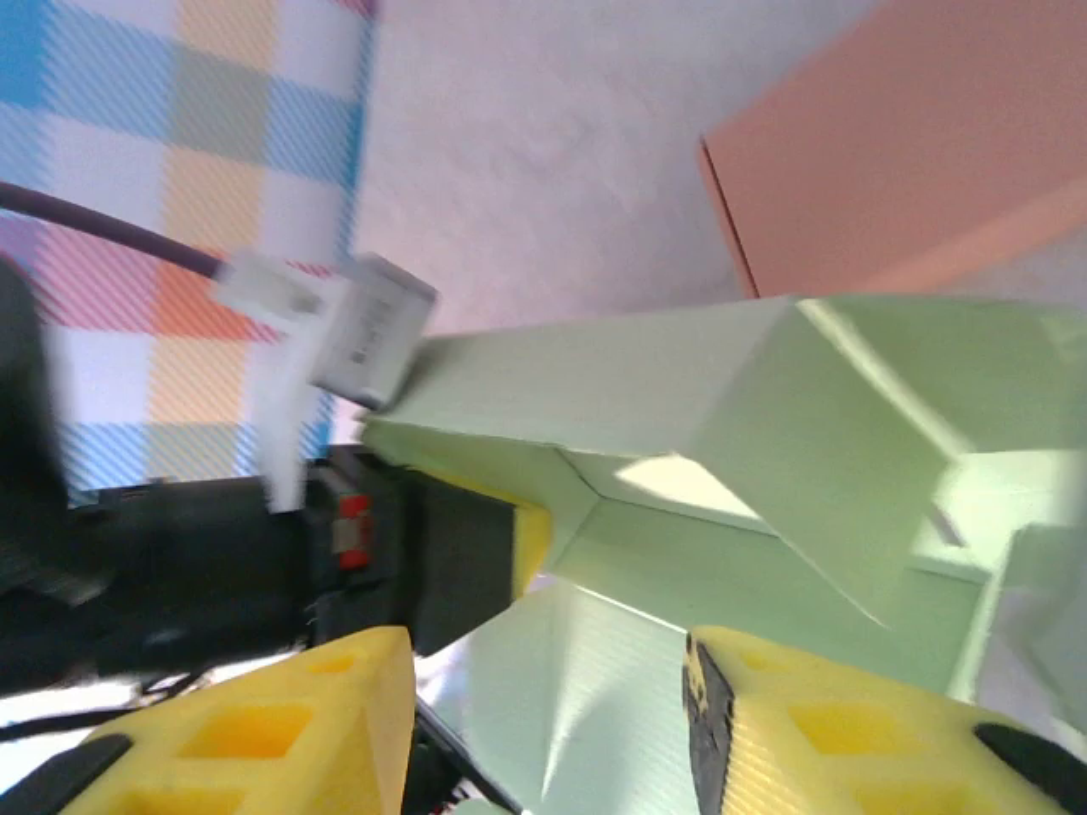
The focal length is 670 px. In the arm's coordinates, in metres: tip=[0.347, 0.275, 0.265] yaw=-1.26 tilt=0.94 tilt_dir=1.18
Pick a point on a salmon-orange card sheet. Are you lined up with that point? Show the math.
Salmon-orange card sheet: at (901, 170)
Where the gripper would land if it went straight down: (1001, 533)
Gap right in the image ≈ -0.013 m
Gap up in the image ≈ 0.140 m
Image right, in the arm's axes = (cos(yaw), sin(yaw)) = (cos(-1.26), sin(-1.26)) = (0.306, -0.952)
Image up, in the arm's axes = (-sin(yaw), cos(yaw)) = (0.952, 0.306)
Move = gap right × image right + gap up × image up = -0.013 × (0.306, -0.952) + 0.140 × (0.952, 0.306) = (0.129, 0.055) m
New position = tip + move = (0.347, 0.275) + (0.129, 0.055) = (0.476, 0.330) m
Length of the move = √(0.129² + 0.055²) = 0.140 m
Lined up (within 0.02 m)? 0.140 ≥ 0.02, so no
